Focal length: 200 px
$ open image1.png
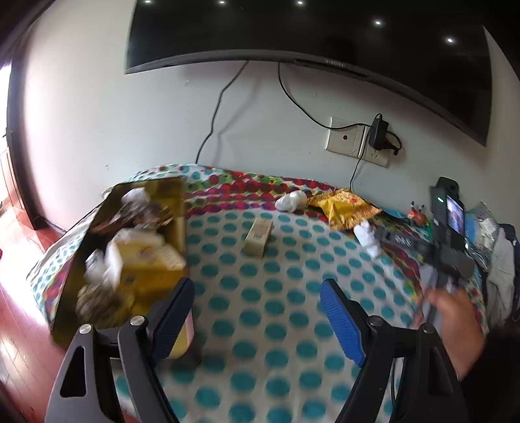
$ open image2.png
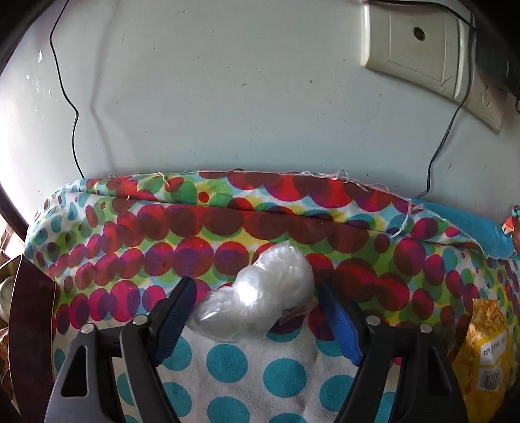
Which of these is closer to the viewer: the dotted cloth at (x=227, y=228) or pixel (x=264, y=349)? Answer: Pixel (x=264, y=349).
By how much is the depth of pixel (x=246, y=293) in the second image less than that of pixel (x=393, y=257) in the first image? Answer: 9.1 inches.
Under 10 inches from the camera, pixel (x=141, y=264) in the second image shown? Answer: Yes.
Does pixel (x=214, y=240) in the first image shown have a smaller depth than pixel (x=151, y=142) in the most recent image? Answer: No.
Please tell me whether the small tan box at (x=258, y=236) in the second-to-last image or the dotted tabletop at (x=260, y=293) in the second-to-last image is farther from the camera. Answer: The small tan box.
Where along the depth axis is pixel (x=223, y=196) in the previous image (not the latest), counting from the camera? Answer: 17.1 inches.
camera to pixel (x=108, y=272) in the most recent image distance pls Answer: 5.4 inches.
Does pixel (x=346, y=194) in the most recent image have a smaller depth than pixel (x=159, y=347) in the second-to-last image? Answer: No.
